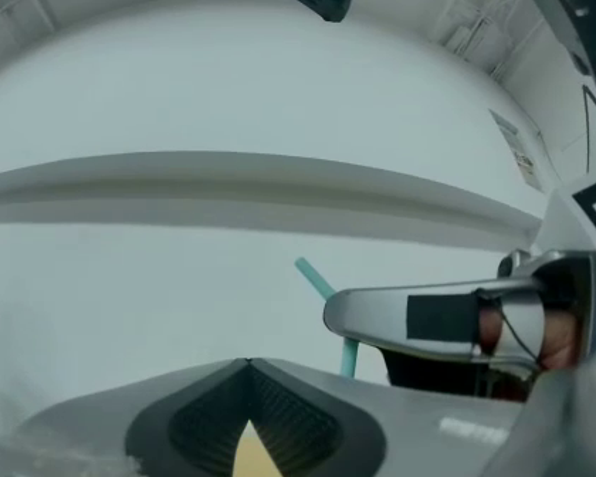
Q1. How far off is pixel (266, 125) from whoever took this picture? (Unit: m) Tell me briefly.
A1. The distance between the lens and pixel (266, 125) is 0.559 m.

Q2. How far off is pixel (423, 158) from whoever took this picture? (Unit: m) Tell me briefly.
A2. The distance between the lens and pixel (423, 158) is 0.679 m.

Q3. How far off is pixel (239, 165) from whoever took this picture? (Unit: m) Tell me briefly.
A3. The distance between the lens and pixel (239, 165) is 0.560 m.

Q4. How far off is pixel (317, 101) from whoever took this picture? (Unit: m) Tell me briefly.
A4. The distance between the lens and pixel (317, 101) is 0.643 m.

